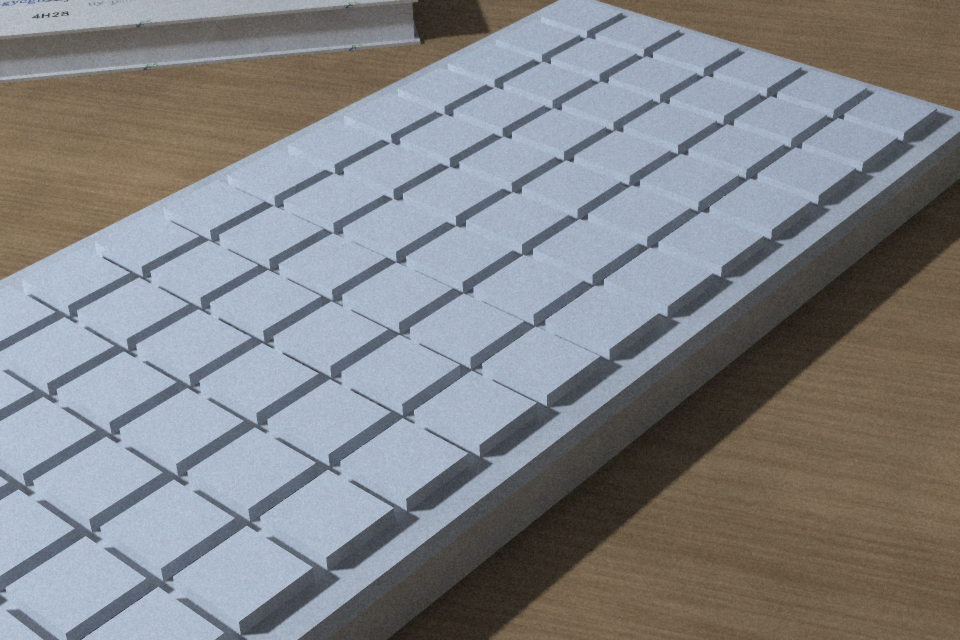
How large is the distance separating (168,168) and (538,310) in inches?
5.23

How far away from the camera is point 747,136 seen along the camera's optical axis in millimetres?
378

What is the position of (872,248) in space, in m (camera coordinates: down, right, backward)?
(-0.016, 0.089, -0.364)

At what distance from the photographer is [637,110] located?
0.393 metres

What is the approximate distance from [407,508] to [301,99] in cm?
19.3

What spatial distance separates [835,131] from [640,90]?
0.167ft

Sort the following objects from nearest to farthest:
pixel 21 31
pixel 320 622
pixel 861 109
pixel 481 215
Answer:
pixel 320 622, pixel 481 215, pixel 861 109, pixel 21 31

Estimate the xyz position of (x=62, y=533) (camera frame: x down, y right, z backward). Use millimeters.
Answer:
(36, -70, -268)

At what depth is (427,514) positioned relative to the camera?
0.900ft

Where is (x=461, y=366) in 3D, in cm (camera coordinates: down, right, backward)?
(0.9, -0.4, -31.0)

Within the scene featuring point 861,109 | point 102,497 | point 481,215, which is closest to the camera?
point 102,497

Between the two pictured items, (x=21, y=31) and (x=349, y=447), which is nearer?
(x=349, y=447)

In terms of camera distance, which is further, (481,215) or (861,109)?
(861,109)

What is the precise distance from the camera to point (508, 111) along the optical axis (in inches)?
15.46

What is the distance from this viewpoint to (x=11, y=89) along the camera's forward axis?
1.477ft

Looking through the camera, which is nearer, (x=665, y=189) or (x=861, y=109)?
(x=665, y=189)

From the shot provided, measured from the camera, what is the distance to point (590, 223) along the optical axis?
34.7cm

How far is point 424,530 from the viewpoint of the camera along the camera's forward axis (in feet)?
0.889

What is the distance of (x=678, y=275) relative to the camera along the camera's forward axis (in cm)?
32.9

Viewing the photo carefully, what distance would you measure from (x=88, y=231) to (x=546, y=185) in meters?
0.112

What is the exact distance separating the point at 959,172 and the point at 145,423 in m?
0.208

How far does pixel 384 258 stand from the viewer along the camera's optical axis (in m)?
0.338

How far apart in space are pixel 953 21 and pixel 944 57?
0.026 m
